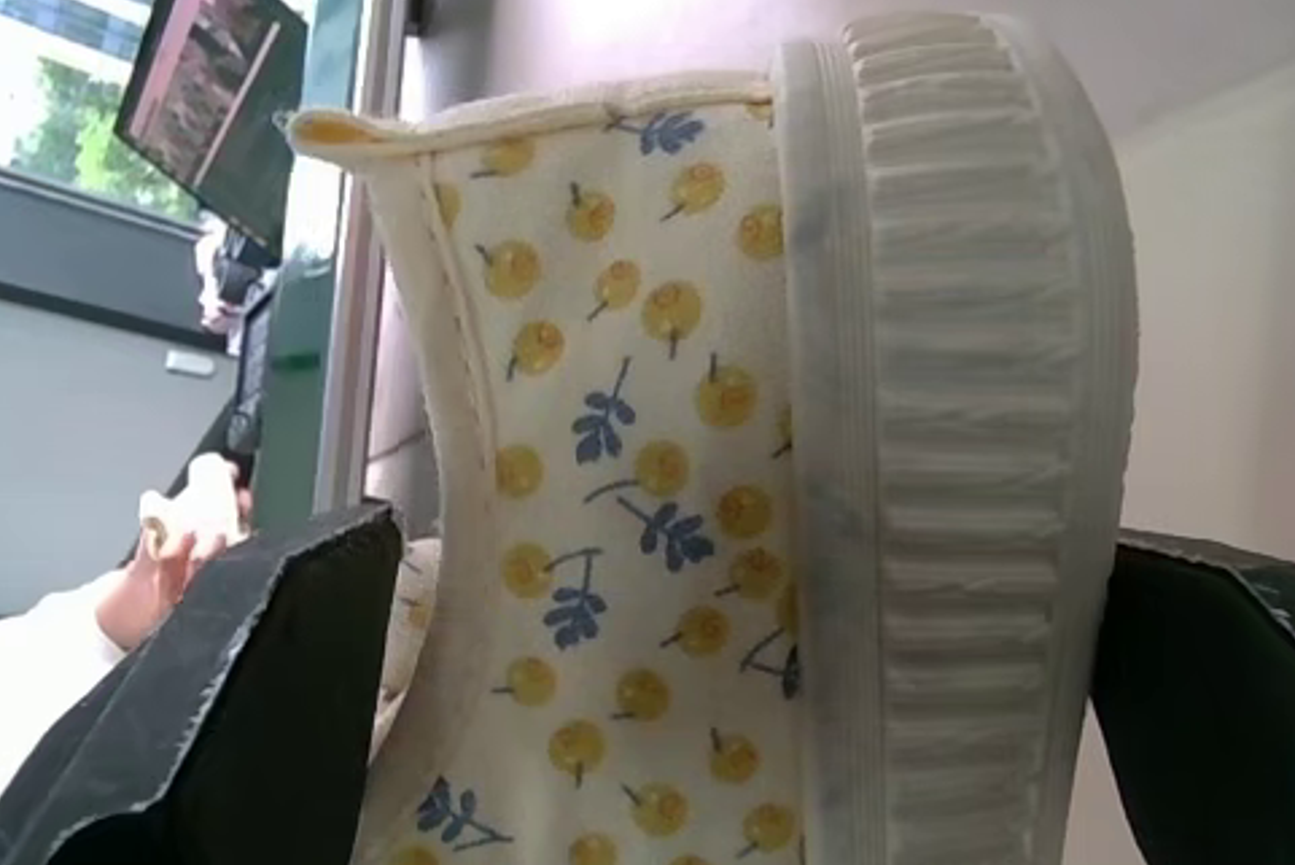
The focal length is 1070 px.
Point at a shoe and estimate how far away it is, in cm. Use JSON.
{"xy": [779, 343], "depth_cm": 9.3}
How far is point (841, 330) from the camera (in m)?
0.09
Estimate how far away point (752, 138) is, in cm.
9.3
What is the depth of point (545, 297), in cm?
10.3
